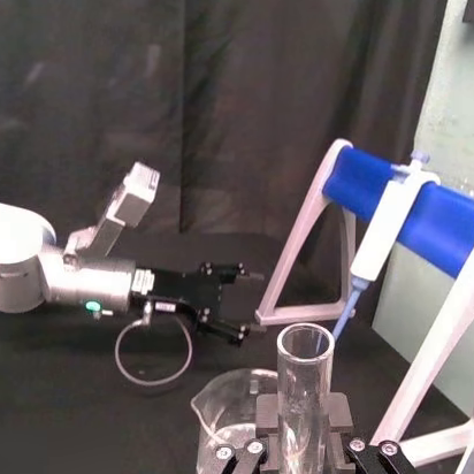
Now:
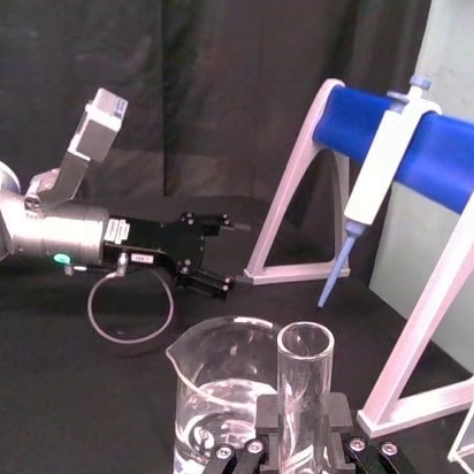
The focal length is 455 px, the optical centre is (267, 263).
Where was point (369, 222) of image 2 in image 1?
[373, 279]
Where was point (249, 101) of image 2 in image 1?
[262, 145]
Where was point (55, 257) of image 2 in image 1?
[87, 304]
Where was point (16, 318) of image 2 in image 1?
[46, 356]
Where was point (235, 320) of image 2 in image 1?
[252, 372]
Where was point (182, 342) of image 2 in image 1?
[205, 392]
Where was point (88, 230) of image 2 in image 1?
[117, 281]
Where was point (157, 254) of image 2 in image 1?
[179, 303]
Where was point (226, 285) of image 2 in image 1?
[241, 333]
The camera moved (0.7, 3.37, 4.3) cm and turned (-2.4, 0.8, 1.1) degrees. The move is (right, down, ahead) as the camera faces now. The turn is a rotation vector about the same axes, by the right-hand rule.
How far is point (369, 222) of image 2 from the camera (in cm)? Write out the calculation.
In image 1: (373, 279)
Lens distortion: small
With the camera's turn undone = (373, 279) rotated by (2.4, -0.8, -1.1) degrees = (366, 258)
Disparity in y = 258 - 222 = 36 px
Pixels from centre = 258 - 263 = -5 px
Depth = (focal length * move down - pixels from centre * move ahead) / disparity = (455 * 3.37 - (-5) * 4.3) / 36 = (1533.35 - (-21.5)) / 36 = 1554.85 / 36 = 43.2 cm
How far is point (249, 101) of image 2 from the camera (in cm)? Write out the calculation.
In image 1: (262, 145)
Lens distortion: small
With the camera's turn undone = (262, 145) rotated by (2.4, -0.8, -1.1) degrees = (253, 125)
Disparity in y = 125 - 101 = 24 px
Pixels from centre = 125 - 263 = -138 px
Depth = (focal length * move down - pixels from centre * move ahead) / disparity = (455 * 3.37 - (-138) * 4.3) / 24 = (1533.35 - (-593.4)) / 24 = 2126.75 / 24 = 88.6 cm
